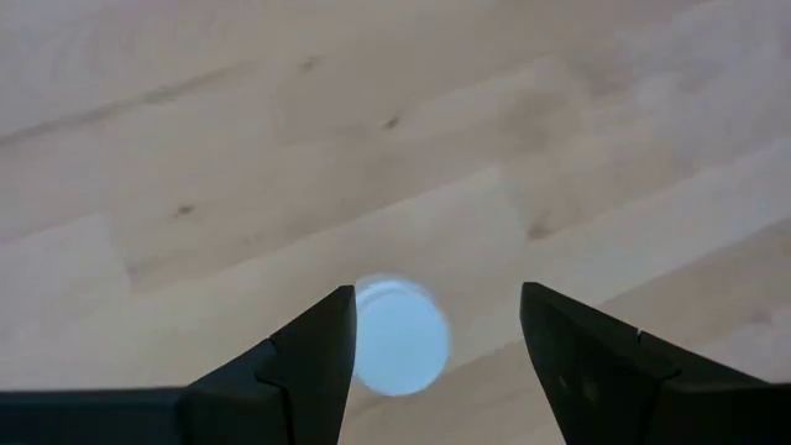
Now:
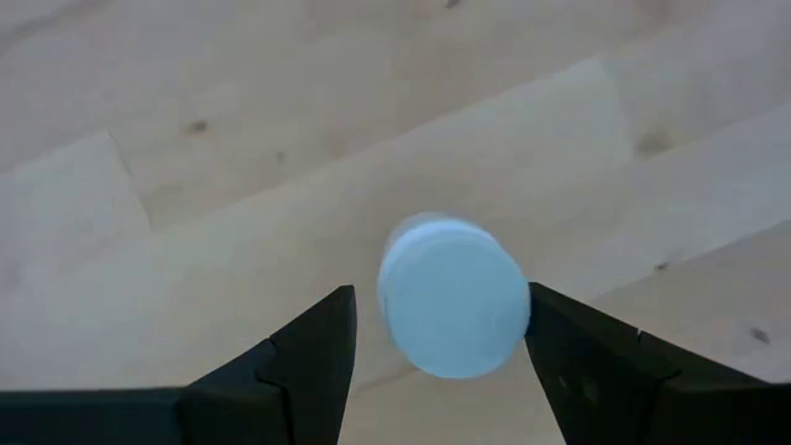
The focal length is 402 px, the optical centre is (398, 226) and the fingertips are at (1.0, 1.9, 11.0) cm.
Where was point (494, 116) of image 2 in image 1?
[423, 208]
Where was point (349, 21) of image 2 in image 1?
[311, 135]
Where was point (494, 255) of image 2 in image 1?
[431, 307]
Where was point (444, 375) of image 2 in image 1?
[393, 393]
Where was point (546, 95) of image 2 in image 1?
[461, 193]
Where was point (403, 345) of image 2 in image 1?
[362, 375]
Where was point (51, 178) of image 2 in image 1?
[47, 249]
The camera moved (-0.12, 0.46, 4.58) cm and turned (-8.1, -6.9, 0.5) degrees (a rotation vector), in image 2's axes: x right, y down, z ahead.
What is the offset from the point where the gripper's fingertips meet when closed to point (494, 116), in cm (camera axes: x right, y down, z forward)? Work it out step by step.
Match in image 1: (423, 208)
Lens distortion: small
With the camera's turn undone = (423, 208) rotated by (8.1, 6.9, -0.5) degrees = (473, 149)
Shift in y = 149 - 116 = 33 px
Pixels from centre = 149 - 226 = -77 px
Depth = (focal length × move down - pixels from centre × move ahead) / shift = (402 × 0.46 - (-77) × 4.58) / 33 = (184.92 - (-352.66)) / 33 = 537.58 / 33 = 16.3 cm
Right of the camera = (x - centre x) × depth / focal length = (494 - 398) × 16.3 / 402 = 3.9 cm
Down from the camera = (y - centre y) × depth / focal length = (116 - 226) × 16.3 / 402 = -4.5 cm
From the fingertips = (right, down, depth) - fingertips = (3.9, -4.5, 16.3) - (1.0, 1.9, 11.0) = (2.9, -6.4, 5.3) cm
Is that point where the fingertips would close? no
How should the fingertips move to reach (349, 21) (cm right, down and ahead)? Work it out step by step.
Match in image 1: (311, 135)
Lens distortion: small
With the camera's turn undone = (311, 135) rotated by (8.1, 6.9, -0.5) degrees = (357, 76)
Shift in y = 76 - 21 = 55 px
Pixels from centre = 76 - 226 = -150 px
Depth = (focal length × move down - pixels from centre × move ahead) / shift = (402 × 0.46 - (-150) × 4.58) / 55 = (184.92 - (-687)) / 55 = 871.92 / 55 = 15.9 cm
Right of the camera = (x - centre x) × depth / focal length = (349 - 398) × 15.9 / 402 = -1.9 cm
Down from the camera = (y - centre y) × depth / focal length = (21 - 226) × 15.9 / 402 = -8.1 cm
From the fingertips = (right, down, depth) - fingertips = (-1.9, -8.1, 15.9) - (1.0, 1.9, 11.0) = (-2.9, -10.0, 4.9) cm
Is that point where the fingertips would close? no
